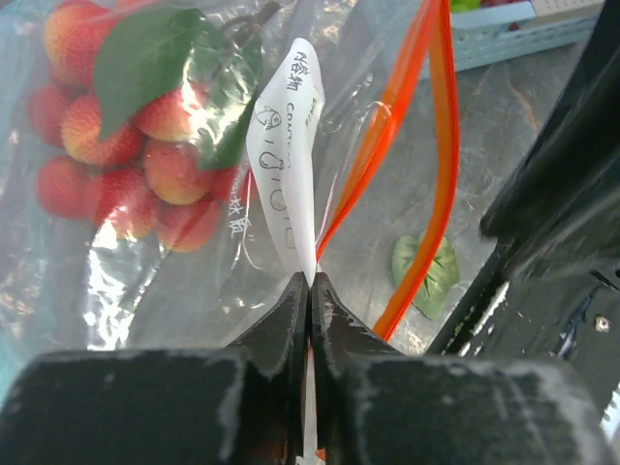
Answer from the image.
Distance between the zip-top bag at (194, 262) and pixel (535, 179) please
Options: 40 cm | 19 cm
19 cm
Depth estimate for the zip-top bag at (194, 262), please.
Options: 6 cm | 11 cm | 23 cm
23 cm
Let me check the distance from pixel (529, 20) to pixel (171, 104).
Options: 12 cm | 22 cm | 40 cm
22 cm
